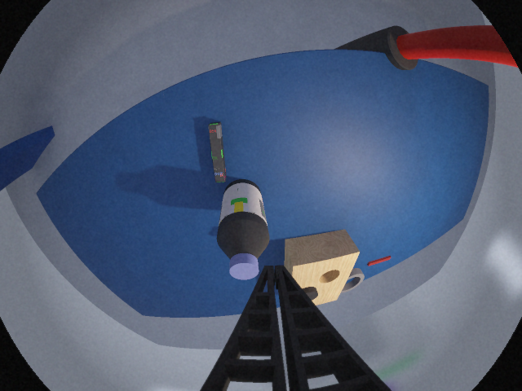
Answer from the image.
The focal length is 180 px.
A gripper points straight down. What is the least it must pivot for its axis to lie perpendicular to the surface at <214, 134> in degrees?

~1°

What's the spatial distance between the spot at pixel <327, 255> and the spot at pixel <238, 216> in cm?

~21 centimetres

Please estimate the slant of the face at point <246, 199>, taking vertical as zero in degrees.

~0°

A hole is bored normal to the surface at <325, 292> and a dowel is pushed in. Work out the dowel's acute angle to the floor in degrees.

~90°

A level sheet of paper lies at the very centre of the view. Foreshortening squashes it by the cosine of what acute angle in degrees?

~30°

